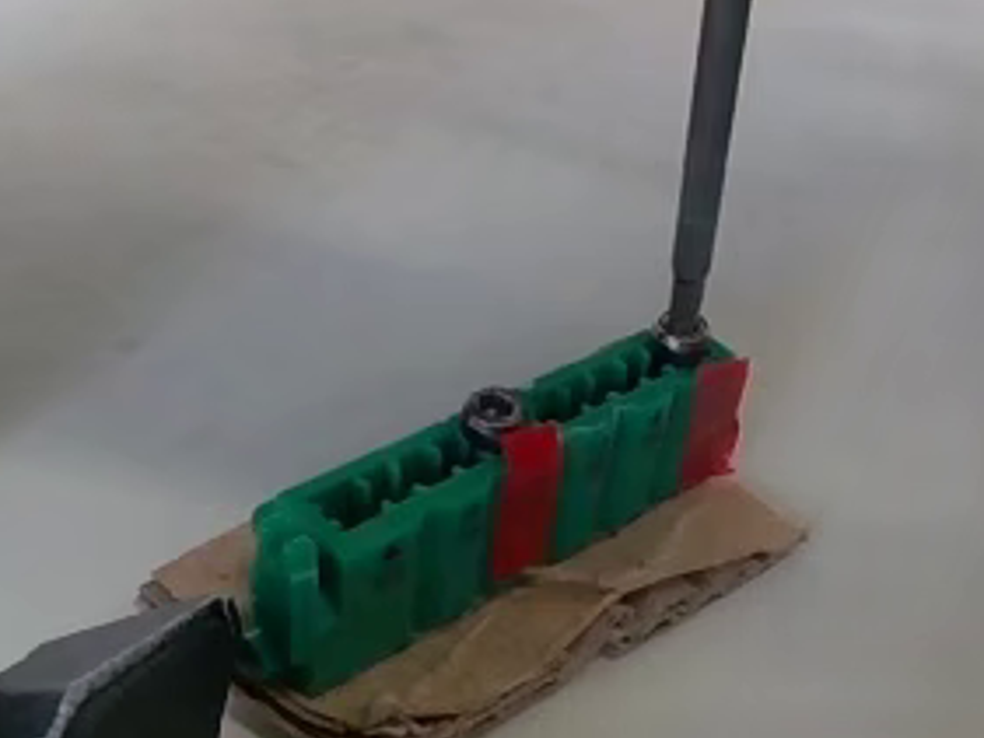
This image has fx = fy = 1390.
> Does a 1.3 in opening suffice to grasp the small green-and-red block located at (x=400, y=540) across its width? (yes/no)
yes
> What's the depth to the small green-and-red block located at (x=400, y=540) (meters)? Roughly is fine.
About 0.10 m.
